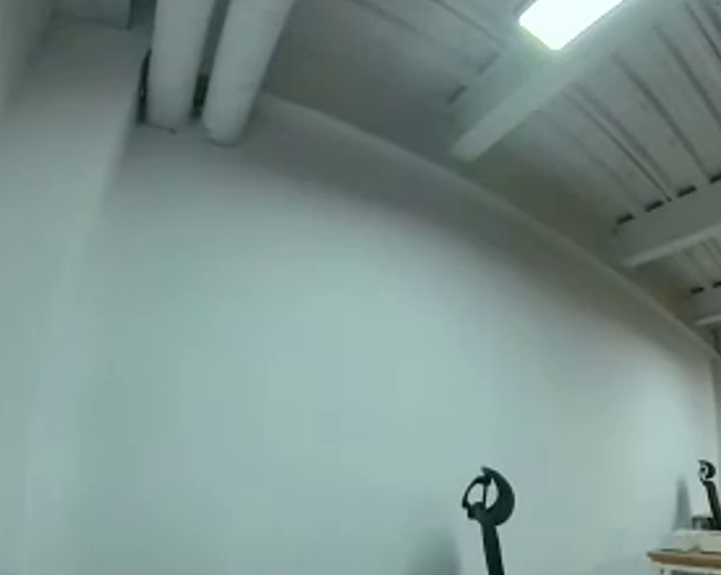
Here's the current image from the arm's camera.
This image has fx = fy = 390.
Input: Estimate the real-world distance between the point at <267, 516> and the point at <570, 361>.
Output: 1.86 m.
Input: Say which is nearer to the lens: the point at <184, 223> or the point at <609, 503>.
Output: The point at <184, 223>.
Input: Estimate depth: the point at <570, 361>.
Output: 2.13 m.
